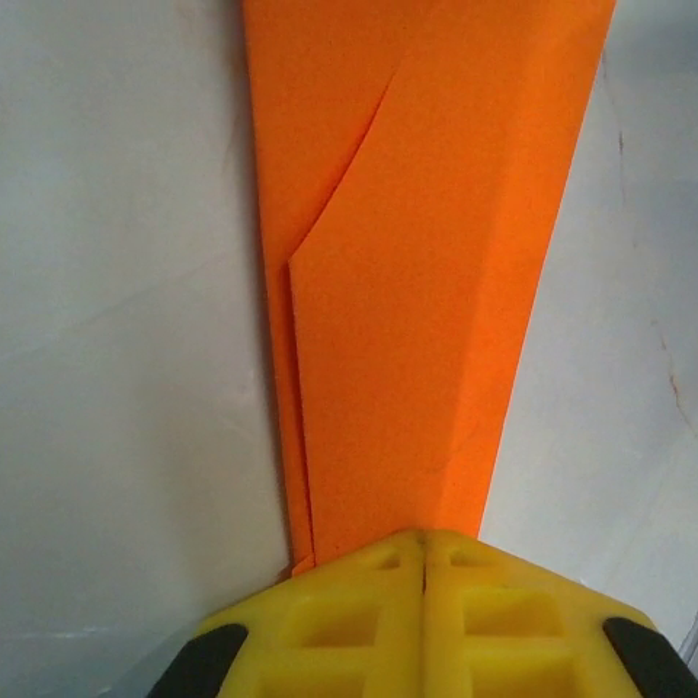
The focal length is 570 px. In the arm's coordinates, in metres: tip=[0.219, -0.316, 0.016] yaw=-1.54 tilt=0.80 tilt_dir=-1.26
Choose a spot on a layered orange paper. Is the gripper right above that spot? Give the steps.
Layered orange paper: at (419, 122)
Going straight down, the gripper lands at: (414, 555)
Error right in the picture ≈ -0.004 m
Error up in the picture ≈ 0.066 m
Picture right, in the arm's axes = (cos(yaw), sin(yaw)) = (cos(-1.54), sin(-1.54)) = (0.031, -1.000)
Picture up, in the arm's axes = (-sin(yaw), cos(yaw)) = (1.000, 0.031)
Move = error right * picture right + error up * picture up = -0.004 * (0.031, -1.000) + 0.066 * (1.000, 0.031) = (0.066, 0.006) m
Goal = tip + move = (0.219, -0.316) + (0.066, 0.006) = (0.285, -0.310) m
Length of the move = sqrt(0.066^2 + 0.006^2) = 0.066 m
Lined up (within 0.02 m)? 0.066 >= 0.02, so no
